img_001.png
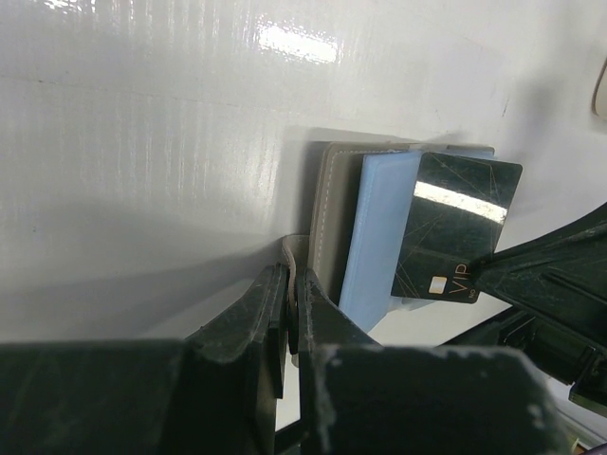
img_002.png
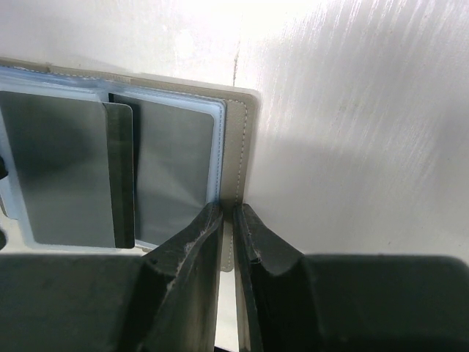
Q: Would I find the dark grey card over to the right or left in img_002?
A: left
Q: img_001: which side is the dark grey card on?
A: right
